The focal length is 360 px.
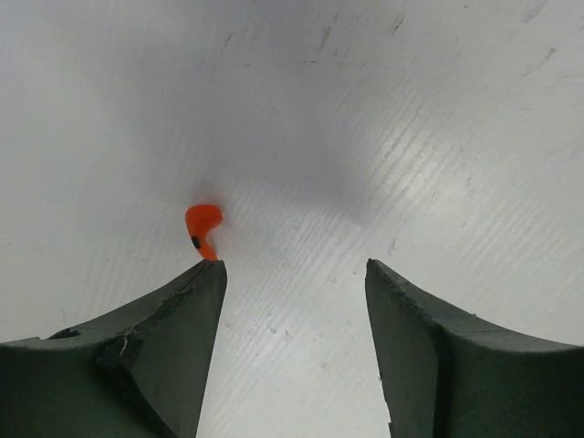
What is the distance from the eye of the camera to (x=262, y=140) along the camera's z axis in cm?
14.8

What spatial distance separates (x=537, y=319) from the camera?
18.8 cm

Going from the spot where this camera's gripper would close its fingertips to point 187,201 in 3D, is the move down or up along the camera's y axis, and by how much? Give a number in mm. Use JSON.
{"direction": "up", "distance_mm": 28}

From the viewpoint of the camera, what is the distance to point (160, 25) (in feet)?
0.426

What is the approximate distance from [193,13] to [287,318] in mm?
145

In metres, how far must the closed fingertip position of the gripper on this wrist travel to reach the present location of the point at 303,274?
0.030

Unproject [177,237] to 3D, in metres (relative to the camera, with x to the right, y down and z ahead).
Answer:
(-0.055, 0.007, 0.171)

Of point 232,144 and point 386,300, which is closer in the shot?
point 386,300

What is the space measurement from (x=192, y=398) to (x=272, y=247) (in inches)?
3.09

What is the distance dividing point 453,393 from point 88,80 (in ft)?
0.521

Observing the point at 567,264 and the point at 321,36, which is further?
the point at 567,264

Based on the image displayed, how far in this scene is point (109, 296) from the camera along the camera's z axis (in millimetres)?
188

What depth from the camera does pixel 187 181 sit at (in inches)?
6.19

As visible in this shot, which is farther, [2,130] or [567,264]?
[567,264]

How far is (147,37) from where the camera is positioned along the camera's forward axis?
13.2 cm

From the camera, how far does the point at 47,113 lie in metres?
0.146

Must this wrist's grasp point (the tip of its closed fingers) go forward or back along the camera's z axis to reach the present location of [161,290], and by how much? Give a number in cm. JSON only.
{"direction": "back", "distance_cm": 4.5}

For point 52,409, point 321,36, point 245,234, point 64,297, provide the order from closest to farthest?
point 52,409 < point 321,36 < point 245,234 < point 64,297

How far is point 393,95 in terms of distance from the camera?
5.46 inches

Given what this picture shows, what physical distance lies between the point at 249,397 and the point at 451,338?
0.609 ft

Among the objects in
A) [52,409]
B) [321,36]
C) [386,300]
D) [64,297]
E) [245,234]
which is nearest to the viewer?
[52,409]

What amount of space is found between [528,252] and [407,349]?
116 millimetres

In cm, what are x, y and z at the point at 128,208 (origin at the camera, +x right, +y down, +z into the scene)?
(-7.6, -0.6, 16.4)

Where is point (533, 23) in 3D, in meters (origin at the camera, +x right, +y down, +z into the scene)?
(0.086, -0.071, 0.127)

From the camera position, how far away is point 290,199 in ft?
0.525

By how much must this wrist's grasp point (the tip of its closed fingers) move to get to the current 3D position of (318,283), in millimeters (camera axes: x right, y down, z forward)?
(13, 13, 31)

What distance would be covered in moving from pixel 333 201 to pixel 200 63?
0.078m
